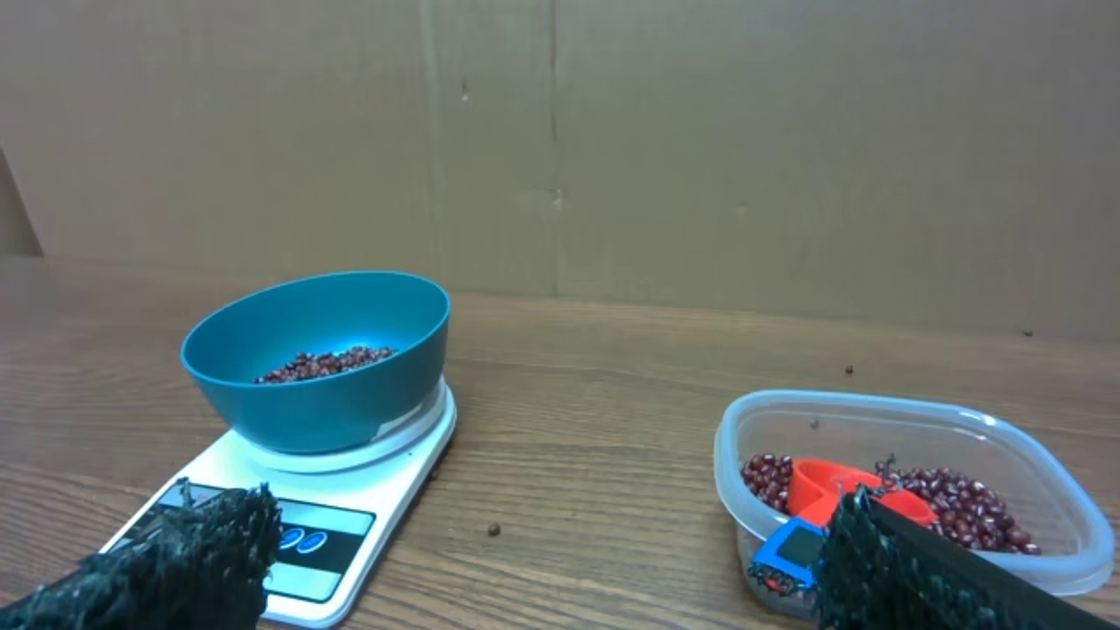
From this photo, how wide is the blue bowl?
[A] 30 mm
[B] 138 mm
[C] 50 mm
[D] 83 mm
[B]
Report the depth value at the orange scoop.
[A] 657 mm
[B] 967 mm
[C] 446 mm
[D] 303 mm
[D]
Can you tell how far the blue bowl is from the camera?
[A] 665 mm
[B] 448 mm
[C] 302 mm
[B]
